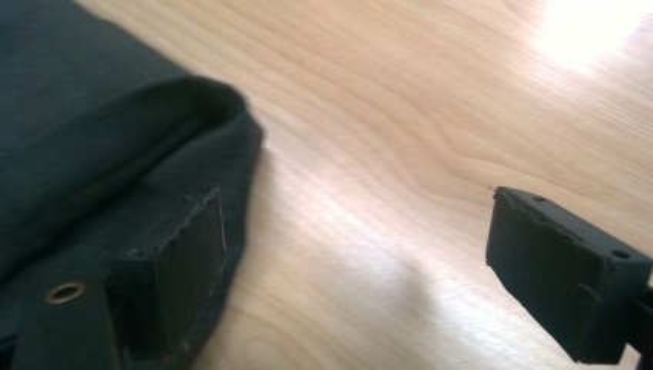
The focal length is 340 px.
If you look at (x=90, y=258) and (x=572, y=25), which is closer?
(x=90, y=258)

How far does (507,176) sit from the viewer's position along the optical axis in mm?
154

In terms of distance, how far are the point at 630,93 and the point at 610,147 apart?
0.126 feet

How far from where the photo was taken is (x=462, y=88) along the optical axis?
0.572ft

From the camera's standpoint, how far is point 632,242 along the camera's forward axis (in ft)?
0.466

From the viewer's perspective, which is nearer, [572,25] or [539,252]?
[539,252]

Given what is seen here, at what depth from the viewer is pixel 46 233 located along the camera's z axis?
12.3 cm

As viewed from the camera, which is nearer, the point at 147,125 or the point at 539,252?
the point at 539,252

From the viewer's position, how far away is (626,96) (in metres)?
0.172

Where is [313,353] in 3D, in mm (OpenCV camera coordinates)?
(-5, 63, 125)

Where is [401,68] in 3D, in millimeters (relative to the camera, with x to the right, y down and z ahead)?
(41, -62, 180)

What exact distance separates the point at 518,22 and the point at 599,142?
8.4cm

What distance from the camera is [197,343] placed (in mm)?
123

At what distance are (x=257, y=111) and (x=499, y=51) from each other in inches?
5.38

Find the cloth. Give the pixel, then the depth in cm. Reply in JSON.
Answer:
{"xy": [85, 131], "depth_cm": 14.4}

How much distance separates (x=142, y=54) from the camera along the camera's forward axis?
174 mm

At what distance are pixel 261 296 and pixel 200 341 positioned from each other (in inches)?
1.04

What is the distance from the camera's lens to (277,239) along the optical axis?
14.3 cm
